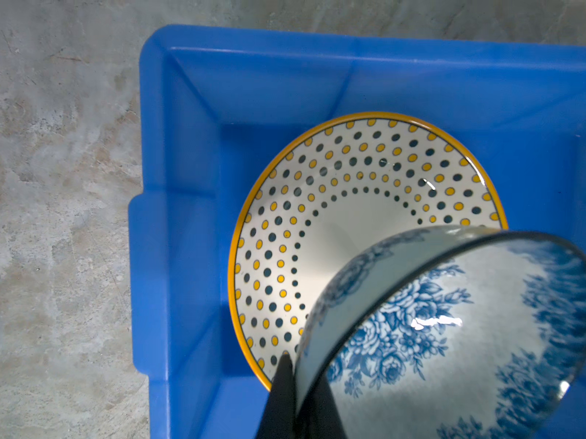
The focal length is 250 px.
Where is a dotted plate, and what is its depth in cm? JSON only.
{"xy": [375, 176], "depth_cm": 19.1}
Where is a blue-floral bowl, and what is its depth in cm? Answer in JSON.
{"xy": [451, 325], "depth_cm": 12.8}
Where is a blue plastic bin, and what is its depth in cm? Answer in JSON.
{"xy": [548, 110], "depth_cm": 18.0}
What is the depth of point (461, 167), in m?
0.178
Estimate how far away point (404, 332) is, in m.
0.133
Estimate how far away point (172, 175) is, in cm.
13.2
